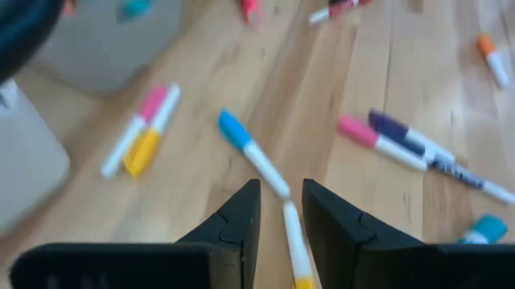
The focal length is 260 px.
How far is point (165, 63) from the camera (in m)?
0.25
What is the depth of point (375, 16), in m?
0.35
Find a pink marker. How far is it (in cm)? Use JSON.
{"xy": [355, 128], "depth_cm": 23.7}
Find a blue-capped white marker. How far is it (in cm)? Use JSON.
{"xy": [233, 131], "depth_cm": 21.5}
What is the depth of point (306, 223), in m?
0.10
